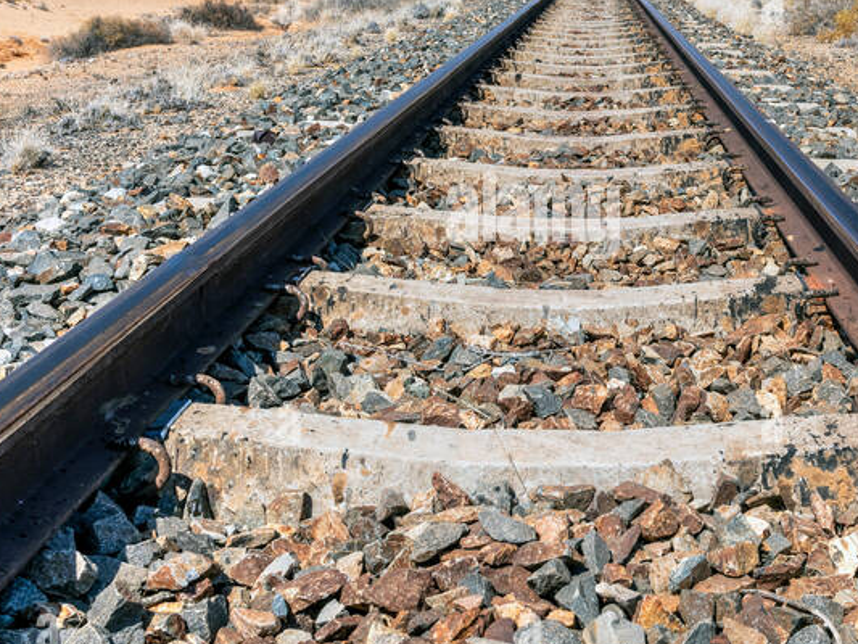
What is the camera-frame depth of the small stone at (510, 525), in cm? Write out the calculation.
Edge pixels: (477, 515), (536, 540)
Physical size across the view ≈ 13.5 cm
Apparent size = √((536 − 477)² + (540 − 515)²) = 64 px
Focal length ≈ 1200 px
Distance from the camera = focal length × physical size ÷ apparent size = 1200 × 13.5 ÷ 64 = 253.1 cm
